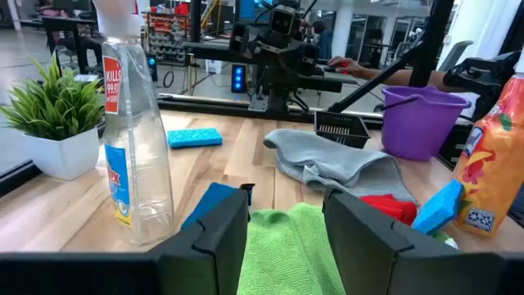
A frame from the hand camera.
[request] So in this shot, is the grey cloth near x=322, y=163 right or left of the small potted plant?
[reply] right
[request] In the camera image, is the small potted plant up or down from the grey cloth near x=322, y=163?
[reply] up
